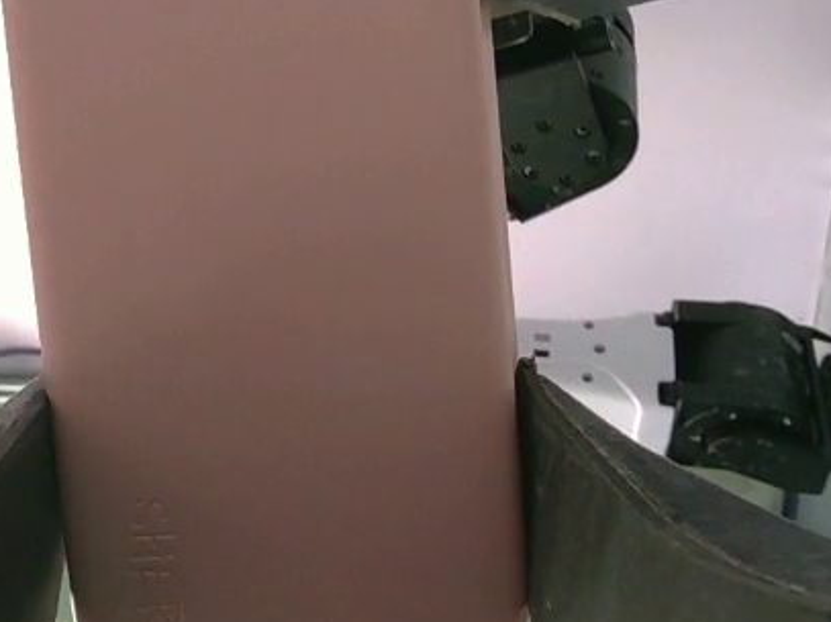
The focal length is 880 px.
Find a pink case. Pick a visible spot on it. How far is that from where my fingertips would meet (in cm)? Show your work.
Where the fingertips would meet: pixel (298, 392), depth ~ 14.9 cm
Pink case: pixel (248, 25), depth ~ 12.0 cm
Forward = object depth - fingertip depth = 12.0 - 14.9 = -2.9 cm
Right of the fingertips ~ -0.7 cm
Down from the fingertips ~ -5.3 cm
Total distance = sqrt(forward**2 + right**2 + down**2) = sqrt((-2.9)**2 + (-0.7)**2 + (-5.3)**2) = 6.1 cm
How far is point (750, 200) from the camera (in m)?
0.730
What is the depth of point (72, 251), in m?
0.122
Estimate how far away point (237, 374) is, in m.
0.123
